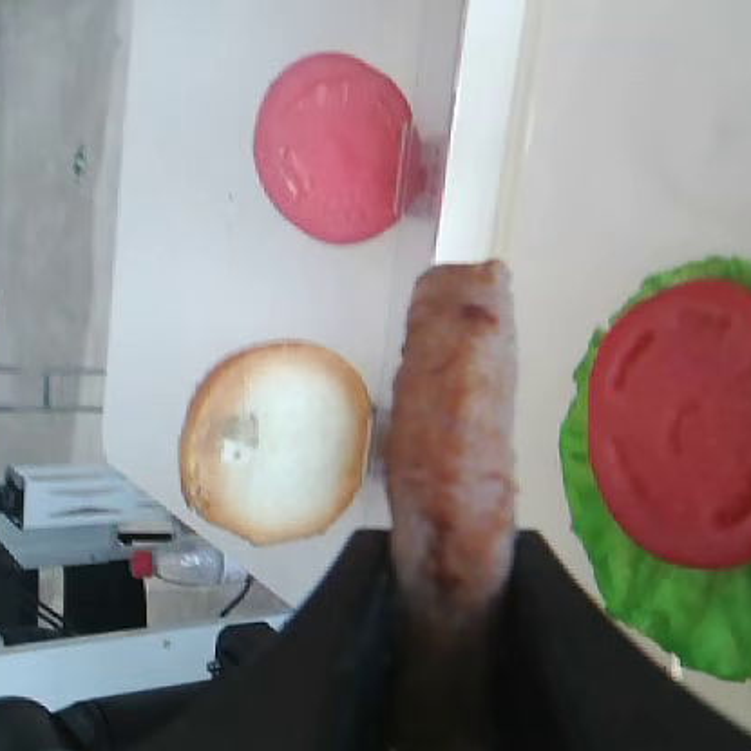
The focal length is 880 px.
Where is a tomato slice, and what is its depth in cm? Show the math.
Position in the image: (708, 408)
Opposite edges: (708, 279), (708, 567)
Span in pixels = 567 − 279 = 288 px
Physical span ≈ 8.4 cm
Distance from the camera = focal length × physical span / span in pixels = 880 × 8.4 / 288 = 25.7 cm
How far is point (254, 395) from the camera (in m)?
0.396
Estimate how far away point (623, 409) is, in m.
0.285
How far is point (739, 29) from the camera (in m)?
0.286
